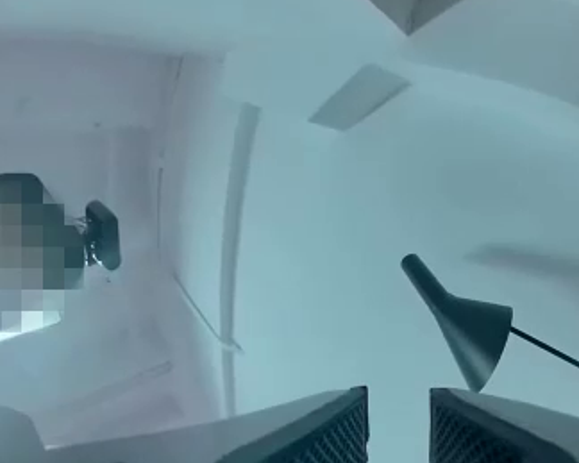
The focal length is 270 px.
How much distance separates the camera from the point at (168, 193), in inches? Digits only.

67.9

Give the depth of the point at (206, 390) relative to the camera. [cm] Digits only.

198.1

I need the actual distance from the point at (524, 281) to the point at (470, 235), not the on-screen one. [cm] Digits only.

14.8

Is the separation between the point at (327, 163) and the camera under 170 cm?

Yes.

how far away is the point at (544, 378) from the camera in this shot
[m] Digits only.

0.341

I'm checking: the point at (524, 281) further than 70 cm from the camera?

No.

